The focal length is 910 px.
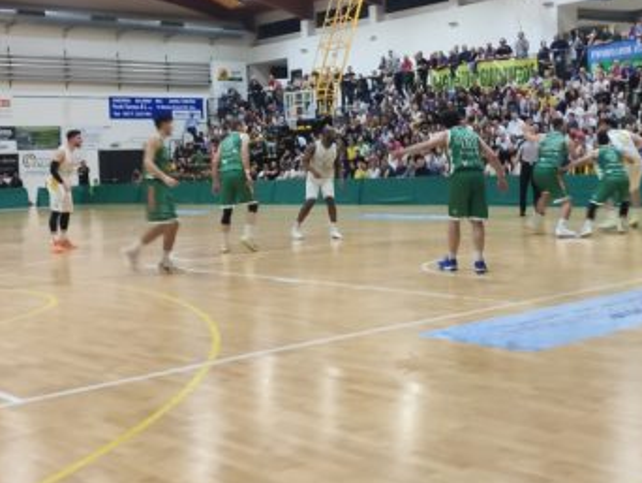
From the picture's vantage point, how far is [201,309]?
8169mm

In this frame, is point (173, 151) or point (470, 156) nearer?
point (470, 156)

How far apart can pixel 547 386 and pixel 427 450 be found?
48.6 inches

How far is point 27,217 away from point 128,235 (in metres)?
11.1

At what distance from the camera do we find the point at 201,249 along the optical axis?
1408 centimetres

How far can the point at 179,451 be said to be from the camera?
413 centimetres

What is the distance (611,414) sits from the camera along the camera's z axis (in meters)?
4.40

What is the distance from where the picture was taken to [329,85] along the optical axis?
113ft

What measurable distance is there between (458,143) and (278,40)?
3227 cm

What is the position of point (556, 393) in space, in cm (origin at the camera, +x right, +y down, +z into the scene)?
(123, 79, 482)

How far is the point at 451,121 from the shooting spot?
9.16m

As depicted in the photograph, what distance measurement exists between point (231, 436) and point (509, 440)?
50.2 inches

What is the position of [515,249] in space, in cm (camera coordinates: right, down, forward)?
(254, 9, 1190)

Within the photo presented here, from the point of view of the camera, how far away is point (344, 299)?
8331 mm

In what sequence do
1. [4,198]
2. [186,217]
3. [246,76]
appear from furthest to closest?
[246,76]
[4,198]
[186,217]

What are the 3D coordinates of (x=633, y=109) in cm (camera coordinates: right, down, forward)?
(767, -323, 2215)

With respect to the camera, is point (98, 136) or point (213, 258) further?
point (98, 136)

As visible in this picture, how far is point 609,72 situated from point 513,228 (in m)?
10.4

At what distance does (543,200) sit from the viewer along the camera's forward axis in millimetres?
14348

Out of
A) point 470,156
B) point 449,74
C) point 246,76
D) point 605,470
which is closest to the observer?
point 605,470

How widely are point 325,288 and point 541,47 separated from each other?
65.7 feet

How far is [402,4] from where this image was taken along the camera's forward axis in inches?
1367

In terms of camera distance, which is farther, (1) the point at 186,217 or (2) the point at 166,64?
(2) the point at 166,64
